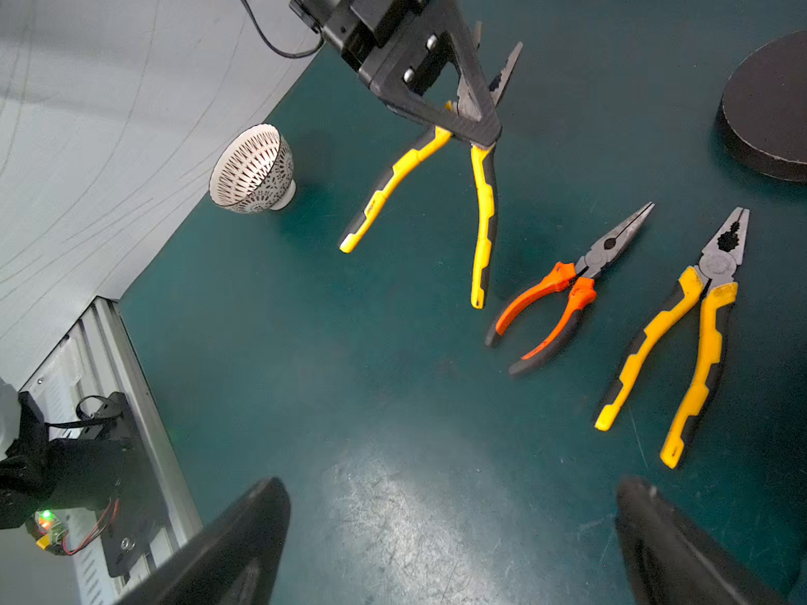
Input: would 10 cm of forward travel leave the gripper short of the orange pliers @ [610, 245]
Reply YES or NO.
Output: YES.
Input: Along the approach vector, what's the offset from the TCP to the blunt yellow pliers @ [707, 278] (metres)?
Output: 0.164 m.
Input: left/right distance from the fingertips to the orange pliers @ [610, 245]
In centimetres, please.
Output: 13.0 cm right.
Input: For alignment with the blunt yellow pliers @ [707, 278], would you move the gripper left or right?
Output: Right.
